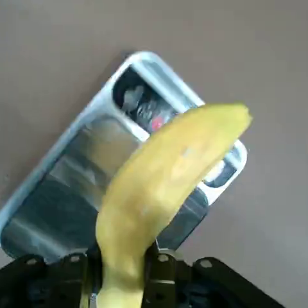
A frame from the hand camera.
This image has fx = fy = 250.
**Compute the norm of the vector from the spot at (x=59, y=252) to the scale at (x=97, y=173). Give it in centimeters. Leave out the unit.**
7.6

**i need the depth for the scale at (x=97, y=173)
Give it in centimeters. Leave out the unit.**
19.7

**What's the z-distance of the banana at (x=158, y=186) from the camera? Give it in centimeters. Leave out the unit.**
11.4

**What's the distance to the spot at (x=283, y=71) from the camera position? Give it in centimeters. Leave out the unit.**
24.5

